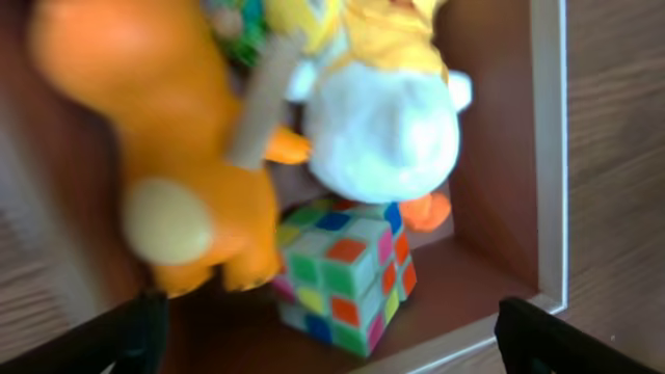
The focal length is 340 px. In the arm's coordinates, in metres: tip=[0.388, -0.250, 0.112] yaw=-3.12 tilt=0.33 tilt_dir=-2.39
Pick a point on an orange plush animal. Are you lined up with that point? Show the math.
Orange plush animal: pixel (128, 56)
Where the gripper would land: (284, 198)
Gap right in the image: about -0.060 m
Gap up in the image: about 0.072 m
Image right, in the arm's axes = (cos(yaw), sin(yaw)) = (cos(-3.12), sin(-3.12)) = (-1.000, -0.022)
Image up, in the arm's axes = (-sin(yaw), cos(yaw)) = (0.022, -1.000)
Move = gap right * image right + gap up * image up = -0.060 * (-1.000, -0.022) + 0.072 * (0.022, -1.000) = (0.062, -0.071) m
Target = tip + move = (0.388, -0.250) + (0.062, -0.071) = (0.450, -0.321) m
Length of the move = sqrt(0.062^2 + (-0.071)^2) = 0.094 m
Lined up (within 0.02 m)? 0.094 >= 0.02, so no
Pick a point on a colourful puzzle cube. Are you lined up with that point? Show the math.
Colourful puzzle cube: pixel (343, 285)
Where the gripper would land: (284, 198)
Gap right in the image: about 0.018 m
Gap up in the image: about -0.022 m
Image right, in the arm's axes = (cos(yaw), sin(yaw)) = (cos(-3.12), sin(-3.12)) = (-1.000, -0.022)
Image up, in the arm's axes = (-sin(yaw), cos(yaw)) = (0.022, -1.000)
Move = gap right * image right + gap up * image up = 0.018 * (-1.000, -0.022) + (-0.022) * (0.022, -1.000) = (-0.018, 0.022) m
Target = tip + move = (0.388, -0.250) + (-0.018, 0.022) = (0.370, -0.228) m
Length of the move = sqrt((-0.018)^2 + 0.022^2) = 0.028 m
Lined up (within 0.02 m)? 0.028 >= 0.02, so no
